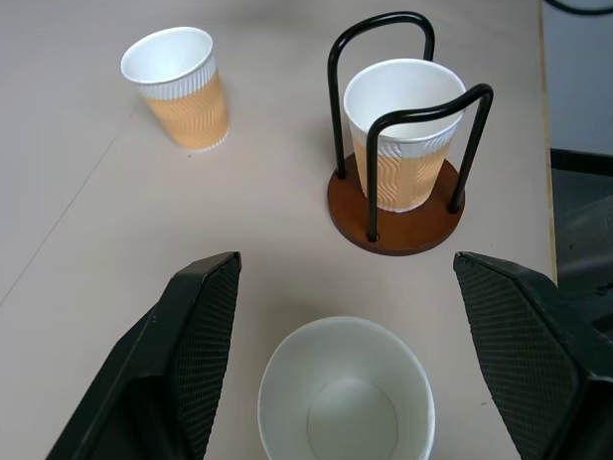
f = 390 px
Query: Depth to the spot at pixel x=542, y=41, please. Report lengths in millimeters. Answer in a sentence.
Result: Relative to the camera, the spot at pixel x=542, y=41 sits at a depth of 391 mm.
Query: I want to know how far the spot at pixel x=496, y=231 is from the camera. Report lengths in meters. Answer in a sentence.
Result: The z-distance from the camera to the spot at pixel x=496, y=231 is 0.289 m.
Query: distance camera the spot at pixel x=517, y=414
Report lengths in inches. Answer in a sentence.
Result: The camera is separated from the spot at pixel x=517, y=414 by 2.9 in.
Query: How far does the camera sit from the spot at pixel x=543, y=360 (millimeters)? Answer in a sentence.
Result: The camera is separated from the spot at pixel x=543, y=360 by 65 mm.
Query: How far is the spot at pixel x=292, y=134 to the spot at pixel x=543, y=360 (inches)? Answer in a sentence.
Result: Between the spot at pixel x=292, y=134 and the spot at pixel x=543, y=360, the distance is 12.8 in.
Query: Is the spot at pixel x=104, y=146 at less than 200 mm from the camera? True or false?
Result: False
